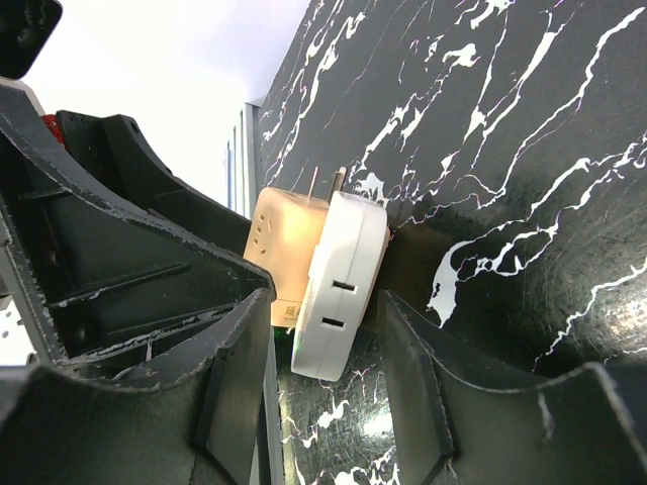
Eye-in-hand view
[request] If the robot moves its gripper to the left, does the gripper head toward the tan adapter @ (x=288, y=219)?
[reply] yes
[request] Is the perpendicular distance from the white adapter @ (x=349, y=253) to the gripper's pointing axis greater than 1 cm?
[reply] yes
